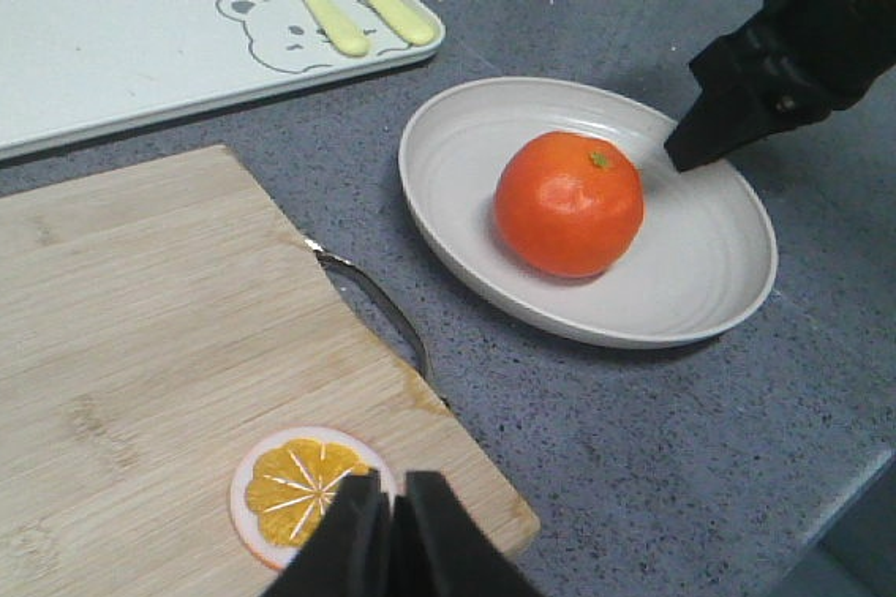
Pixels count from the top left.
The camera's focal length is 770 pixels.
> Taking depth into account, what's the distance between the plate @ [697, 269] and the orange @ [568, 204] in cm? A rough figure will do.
Around 11 centimetres.
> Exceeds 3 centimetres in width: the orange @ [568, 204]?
Yes.
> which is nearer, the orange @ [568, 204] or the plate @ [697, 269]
The orange.
